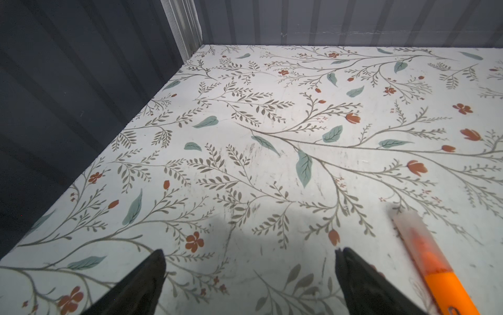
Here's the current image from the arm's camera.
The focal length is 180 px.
Q: whats the distance gripper tips -> the orange marker pen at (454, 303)
[inches] Format: JSON
A: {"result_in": 4}
